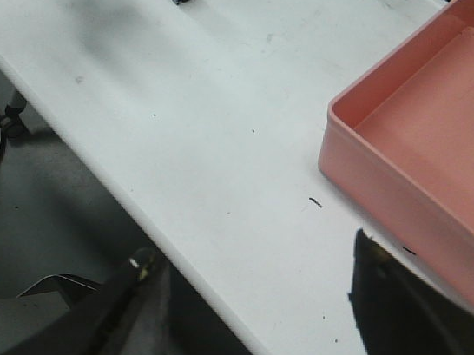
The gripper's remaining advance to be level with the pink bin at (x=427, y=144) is 34.2 centimeters.
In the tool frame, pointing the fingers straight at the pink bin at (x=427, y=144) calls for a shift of 18.5 centimeters to the right and 7.6 centimeters down.
